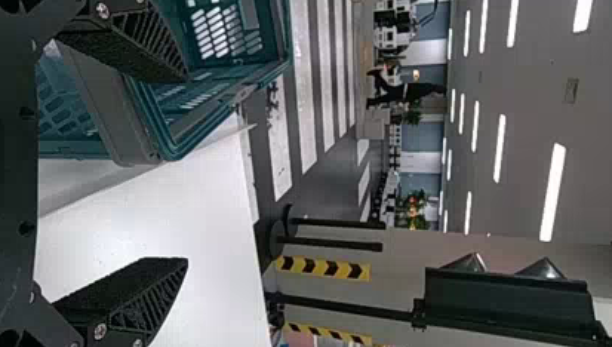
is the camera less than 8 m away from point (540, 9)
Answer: Yes
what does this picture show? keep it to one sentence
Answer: a sideways view past black gripper fingers of a teal plastic crate on a white surface, with a large indoor space behind it.
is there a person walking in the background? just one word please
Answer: yes
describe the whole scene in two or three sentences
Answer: the photo is turned on its side and shows a big indoor space with rows of long ceiling lights and a dark floor with white stripes like a crosswalk. a teal plastic crate sits on a white surface close to the black gripper fingers. further back there's a person in dark clothes, some plants, yellow and black striped markings and a dark fixture that looks like a traffic light.
